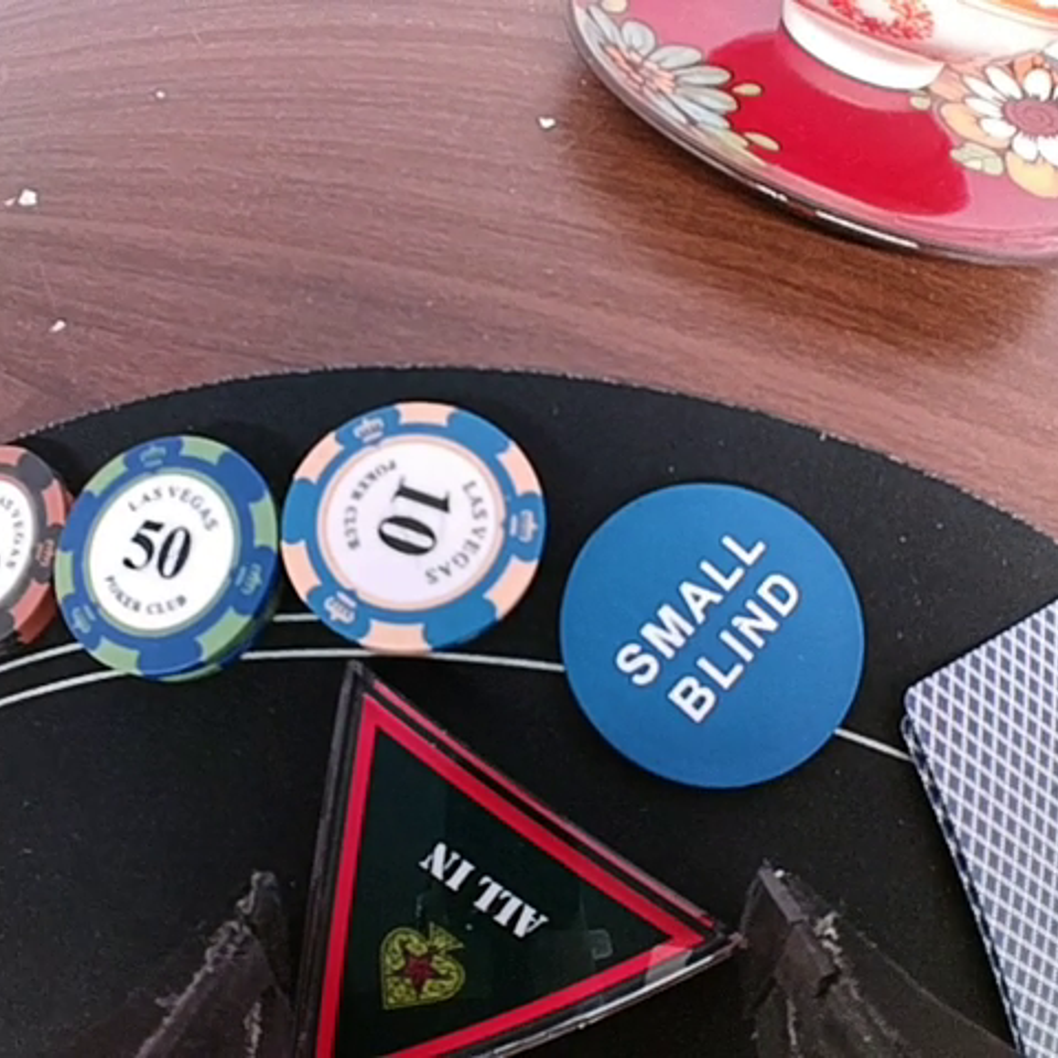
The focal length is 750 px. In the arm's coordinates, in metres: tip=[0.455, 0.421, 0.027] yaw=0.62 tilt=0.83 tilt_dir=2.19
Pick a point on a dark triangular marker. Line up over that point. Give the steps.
Dark triangular marker: at (477, 926)
Spot straight below the gripper: (520, 922)
Offset right in the picture ~ -0.006 m
Offset up in the picture ~ 0.000 m
Picture right, in the arm's axes = (cos(yaw), sin(yaw)) = (cos(0.62), sin(0.62)) = (0.814, 0.581)
Picture up, in the arm's axes = (-sin(yaw), cos(yaw)) = (-0.581, 0.814)
Move = offset right * picture right + offset up * picture up = -0.006 * (0.814, 0.581) + 0.000 * (-0.581, 0.814) = (-0.005, -0.003) m
Target = tip + move = (0.455, 0.421) + (-0.005, -0.003) = (0.450, 0.418) m
Length of the move = sqrt((-0.005)**2 + (-0.003)**2) = 0.006 m
Lined up before the move (within 0.02 m)? 0.006 < 0.02, so yes
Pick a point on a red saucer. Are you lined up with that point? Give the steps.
Red saucer: at (986, 164)
Spot straight below the gripper: (520, 922)
Offset right in the picture ~ 0.127 m
Offset up in the picture ~ 0.160 m
Picture right, in the arm's axes = (cos(yaw), sin(yaw)) = (cos(0.62), sin(0.62)) = (0.814, 0.581)
Picture up, in the arm's axes = (-sin(yaw), cos(yaw)) = (-0.581, 0.814)
Move = offset right * picture right + offset up * picture up = 0.127 * (0.814, 0.581) + 0.160 * (-0.581, 0.814) = (0.010, 0.204) m
Target = tip + move = (0.455, 0.421) + (0.010, 0.204) = (0.465, 0.625) m
Length of the move = sqrt(0.010**2 + 0.204**2) = 0.204 m
Lined up (within 0.02 m)? 0.204 >= 0.02, so no
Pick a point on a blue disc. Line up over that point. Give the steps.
Blue disc: at (710, 607)
Spot straight below the gripper: (520, 922)
Offset right in the picture ~ 0.030 m
Offset up in the picture ~ 0.046 m
Picture right, in the arm's axes = (cos(yaw), sin(yaw)) = (cos(0.62), sin(0.62)) = (0.814, 0.581)
Picture up, in the arm's axes = (-sin(yaw), cos(yaw)) = (-0.581, 0.814)
Move = offset right * picture right + offset up * picture up = 0.030 * (0.814, 0.581) + 0.046 * (-0.581, 0.814) = (-0.002, 0.055) m
Target = tip + move = (0.455, 0.421) + (-0.002, 0.055) = (0.453, 0.476) m
Length of the move = sqrt((-0.002)**2 + 0.055**2) = 0.055 m
Lined up before the move (within 0.02 m)? 0.055 >= 0.02, so no
